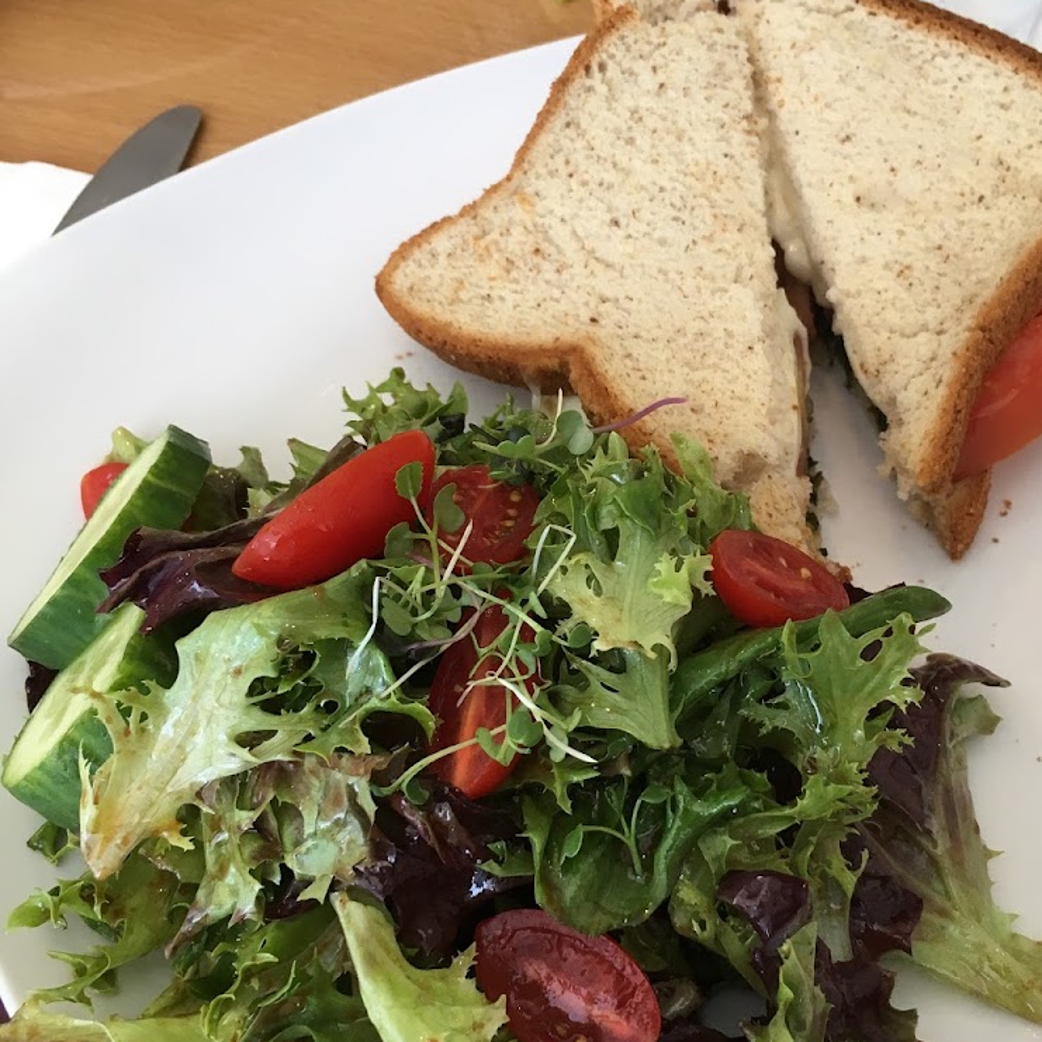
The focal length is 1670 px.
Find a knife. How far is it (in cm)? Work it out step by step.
Location: (138, 162)
Endpoints: (52, 229), (201, 111)
Span in pixels = √((201 − 52)² + (229 − 111)²) = 190 px
Actual span ≈ 4.5 cm
Depth = focal length × actual span ÷ span in pixels = 1670 × 4.5 ÷ 190 = 39.6 cm
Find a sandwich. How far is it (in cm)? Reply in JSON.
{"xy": [803, 176], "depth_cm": 36.8}
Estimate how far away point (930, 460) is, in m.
0.328
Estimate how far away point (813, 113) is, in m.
0.373
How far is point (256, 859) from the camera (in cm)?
27.6
